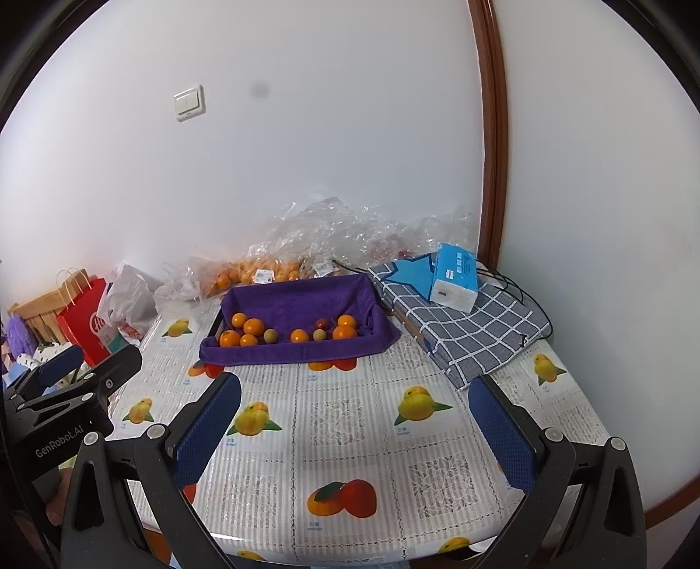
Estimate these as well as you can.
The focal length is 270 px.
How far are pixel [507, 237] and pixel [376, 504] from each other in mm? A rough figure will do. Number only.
725
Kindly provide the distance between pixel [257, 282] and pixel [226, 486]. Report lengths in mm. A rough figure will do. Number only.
491
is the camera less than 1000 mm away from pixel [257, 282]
Yes.
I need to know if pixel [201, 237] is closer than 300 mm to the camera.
No.
